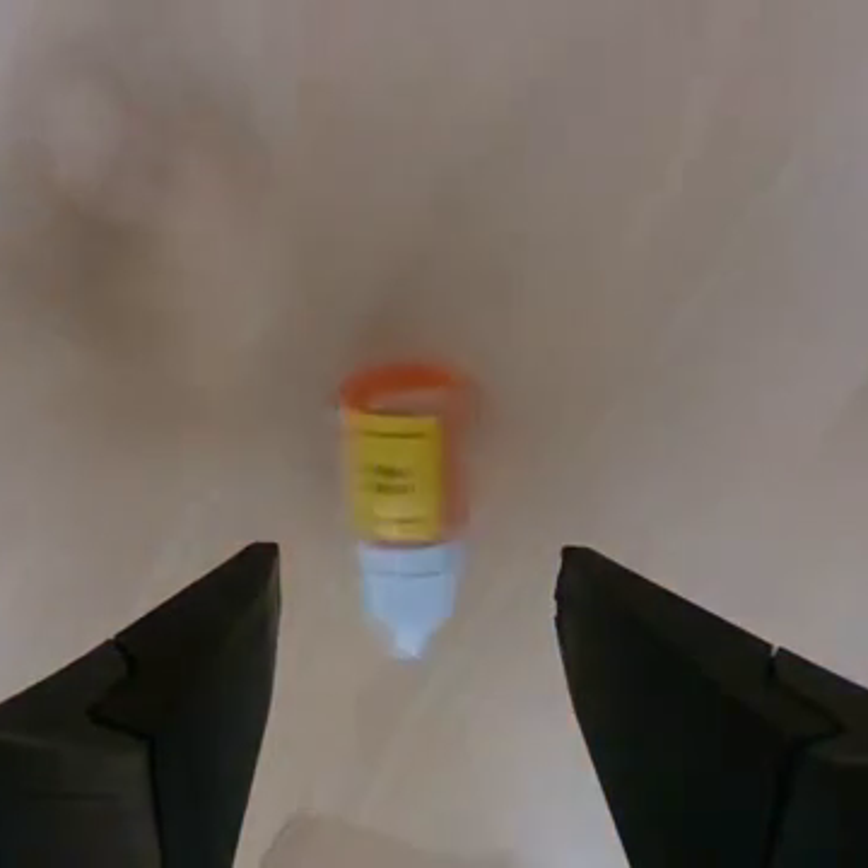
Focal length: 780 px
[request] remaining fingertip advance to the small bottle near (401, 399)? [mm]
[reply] About 30 mm along the axis.
